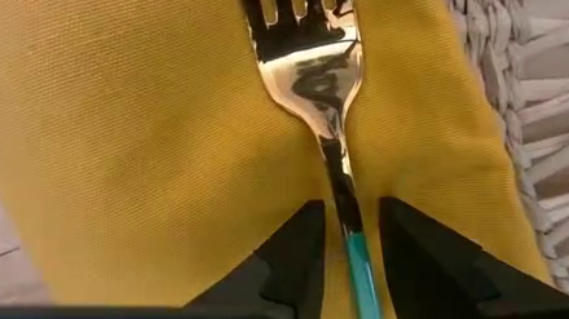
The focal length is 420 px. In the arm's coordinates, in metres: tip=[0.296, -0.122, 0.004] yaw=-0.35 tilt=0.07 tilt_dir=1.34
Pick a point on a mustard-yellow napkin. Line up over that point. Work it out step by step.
Mustard-yellow napkin: at (69, 5)
Where the gripper would land: (353, 218)
Error right in the image ≈ -0.066 m
Error up in the image ≈ 0.053 m
Image right, in the arm's axes = (cos(yaw), sin(yaw)) = (cos(-0.35), sin(-0.35)) = (0.939, -0.343)
Image up, in the arm's axes = (-sin(yaw), cos(yaw)) = (0.343, 0.939)
Move = error right · image right + error up · image up = -0.066 · (0.939, -0.343) + 0.053 · (0.343, 0.939) = (-0.044, 0.072) m
New position = tip + move = (0.296, -0.122) + (-0.044, 0.072) = (0.252, -0.050) m
Distance to move = √((-0.044)² + 0.072²) = 0.084 m
Lined up before the move (within 0.02 m)? 0.084 ≥ 0.02, so no
